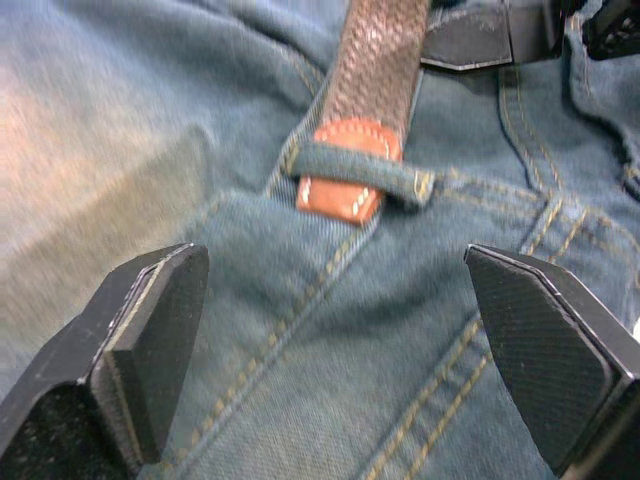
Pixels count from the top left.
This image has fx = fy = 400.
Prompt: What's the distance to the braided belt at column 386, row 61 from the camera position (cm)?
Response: Depth: 15.6cm.

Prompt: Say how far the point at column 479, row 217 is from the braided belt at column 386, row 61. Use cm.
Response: About 7.3cm.

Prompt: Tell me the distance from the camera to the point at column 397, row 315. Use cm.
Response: The point at column 397, row 315 sits about 12.0cm away.

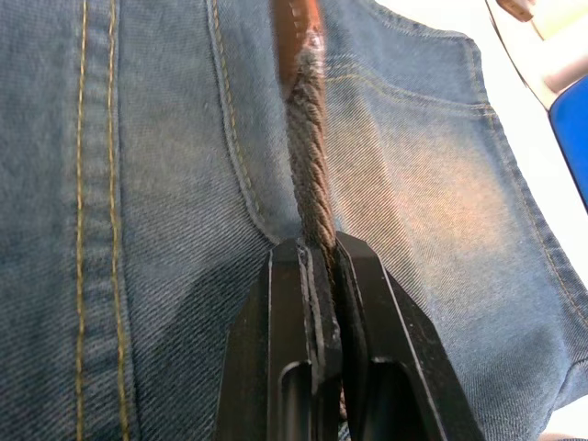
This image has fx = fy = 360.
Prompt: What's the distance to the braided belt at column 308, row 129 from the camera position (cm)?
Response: Depth: 9.1cm.

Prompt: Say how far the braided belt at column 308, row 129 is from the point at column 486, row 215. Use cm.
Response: About 17.8cm.

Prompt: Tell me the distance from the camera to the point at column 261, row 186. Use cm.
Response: The point at column 261, row 186 sits about 12.4cm away.

